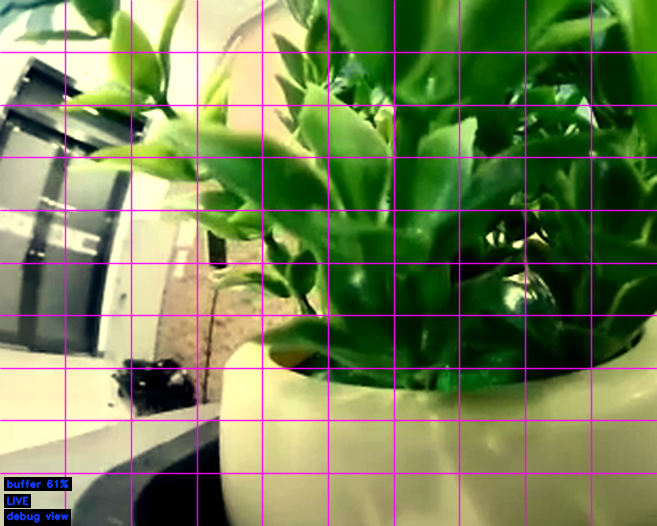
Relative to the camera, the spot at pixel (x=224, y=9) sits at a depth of 4.80 m.
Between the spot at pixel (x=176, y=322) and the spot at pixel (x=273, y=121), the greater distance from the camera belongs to the spot at pixel (x=176, y=322).
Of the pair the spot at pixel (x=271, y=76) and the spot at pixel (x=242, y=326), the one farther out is the spot at pixel (x=271, y=76).
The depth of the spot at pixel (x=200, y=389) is 3.12 m.
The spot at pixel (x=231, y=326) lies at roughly 2.90 m from the camera.
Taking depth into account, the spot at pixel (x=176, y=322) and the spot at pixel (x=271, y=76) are 2.84 m apart.
